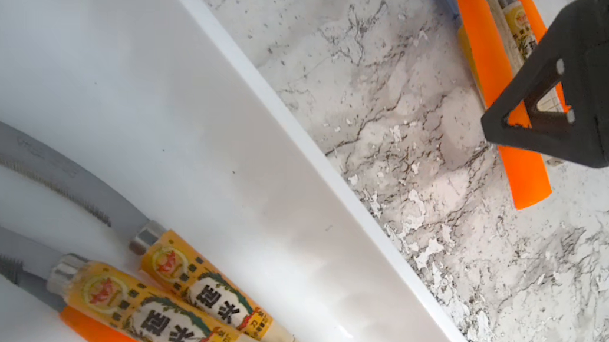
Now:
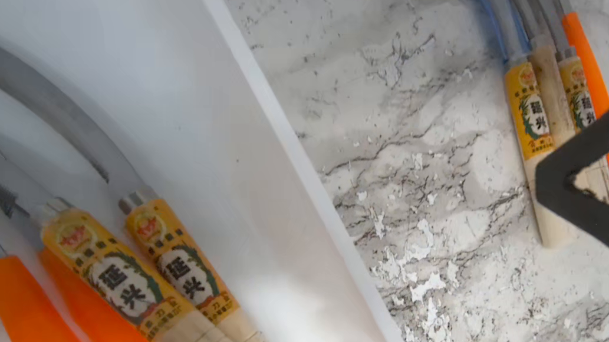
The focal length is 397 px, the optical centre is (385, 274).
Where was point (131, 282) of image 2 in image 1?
[175, 323]
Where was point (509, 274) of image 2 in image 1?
[493, 223]
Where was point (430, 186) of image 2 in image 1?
[411, 156]
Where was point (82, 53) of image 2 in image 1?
[38, 90]
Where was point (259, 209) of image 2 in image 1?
[263, 216]
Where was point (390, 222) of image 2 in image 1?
[384, 199]
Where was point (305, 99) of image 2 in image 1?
[280, 93]
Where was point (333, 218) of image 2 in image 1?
[364, 214]
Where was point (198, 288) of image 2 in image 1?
[233, 311]
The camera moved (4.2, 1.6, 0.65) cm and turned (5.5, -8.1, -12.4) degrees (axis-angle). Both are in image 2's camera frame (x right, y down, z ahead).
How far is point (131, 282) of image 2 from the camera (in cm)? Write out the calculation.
In image 1: (175, 323)
Lens distortion: small
Without the rotation = (175, 323) rotated by (-5.5, 8.1, 12.4) degrees = (231, 319)
Shift in x = 231 − 131 = 100 px
Pixels from centre = 231 − 385 = -154 px
Depth = (focal length × move right − pixels from centre × move ahead) ÷ shift = (397 × 4.2 − (-154) × 0.65) ÷ 100 = (1667.4 − (-100.1)) ÷ 100 = 1767.5 ÷ 100 = 17.7 cm
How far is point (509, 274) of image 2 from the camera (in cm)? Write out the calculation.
In image 1: (493, 223)
Lens distortion: small
Without the rotation = (493, 223) rotated by (-5.5, 8.1, 12.4) degrees = (560, 291)
Shift in x = 560 − 509 = 51 px
Pixels from centre = 560 − 385 = 175 px
Depth = (focal length × move right − pixels from centre × move ahead) ÷ shift = (397 × 4.2 − 175 × 0.65) ÷ 51 = (1667.4 − 113.75) ÷ 51 = 1553.65 ÷ 51 = 30.5 cm
